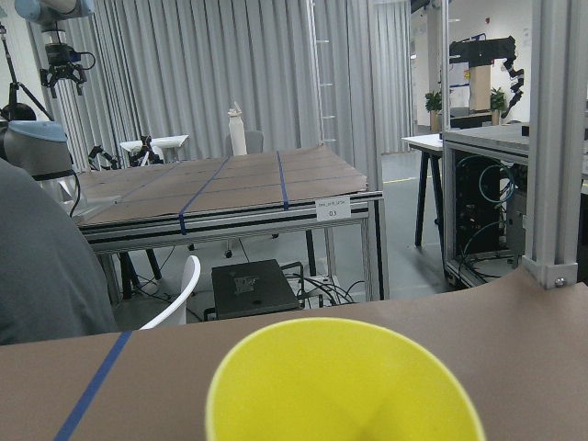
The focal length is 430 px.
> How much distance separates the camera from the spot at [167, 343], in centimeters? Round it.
37
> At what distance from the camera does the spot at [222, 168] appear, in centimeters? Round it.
172
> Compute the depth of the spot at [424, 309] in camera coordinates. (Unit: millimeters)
379
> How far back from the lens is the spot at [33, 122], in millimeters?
1088
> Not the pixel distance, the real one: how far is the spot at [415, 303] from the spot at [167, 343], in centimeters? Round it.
22
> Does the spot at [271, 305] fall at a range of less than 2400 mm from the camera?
yes
